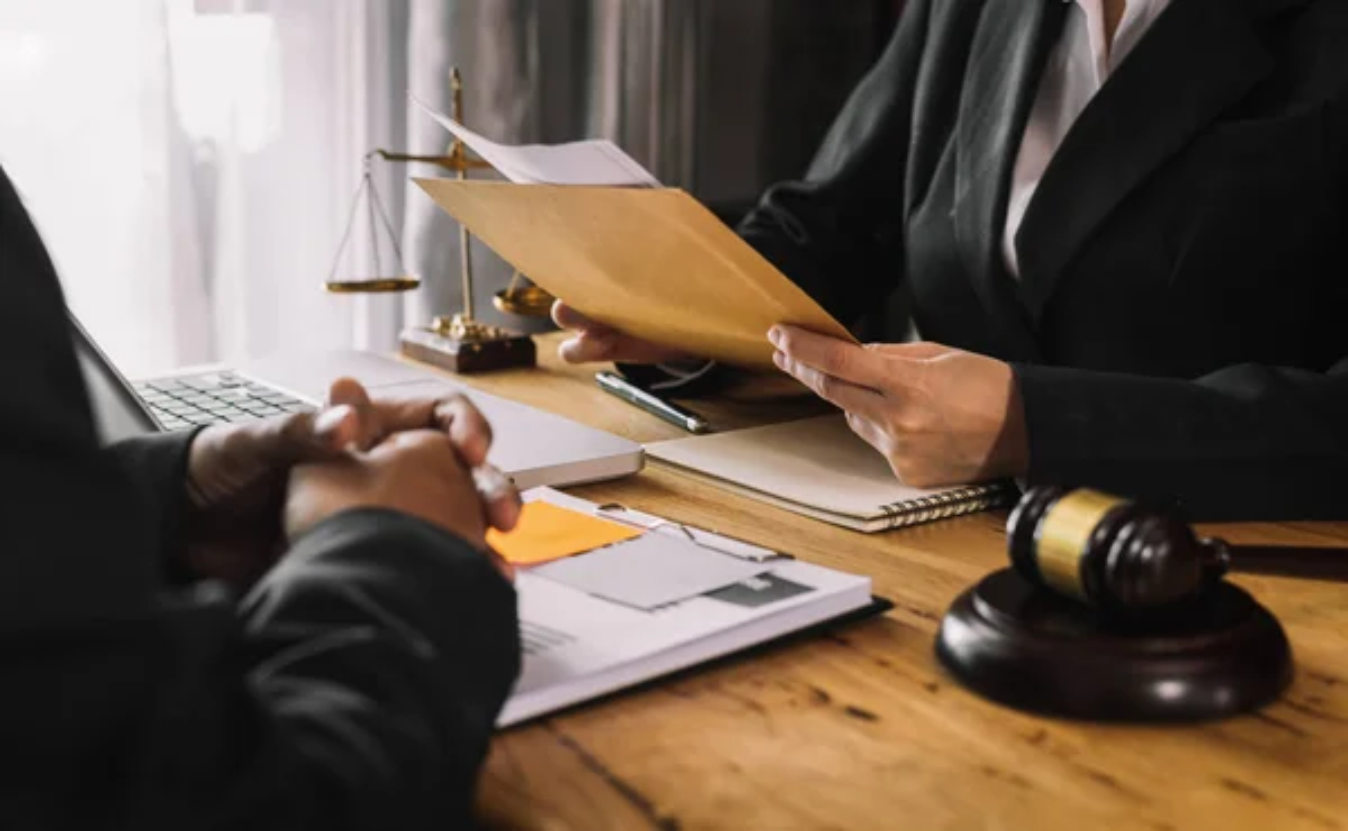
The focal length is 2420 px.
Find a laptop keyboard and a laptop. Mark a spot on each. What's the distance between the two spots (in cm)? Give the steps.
Laptop keyboard: at (214, 400), depth ≈ 143.5 cm
Laptop: at (308, 387), depth ≈ 147.7 cm
Difference across the image ≈ 5.0 cm
Depth difference = 147.7 − 143.5 = 4.2 cm
Total distance = √(difference across the image² + depth difference²) = √(5.0² + 4.2²) = 6.5 cm
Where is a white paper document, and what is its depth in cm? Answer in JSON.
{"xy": [659, 634], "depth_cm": 105.3}
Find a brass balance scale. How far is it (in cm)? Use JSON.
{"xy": [443, 329], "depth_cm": 164.9}
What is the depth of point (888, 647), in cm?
108.5
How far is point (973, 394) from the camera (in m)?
1.286
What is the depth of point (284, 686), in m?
0.898
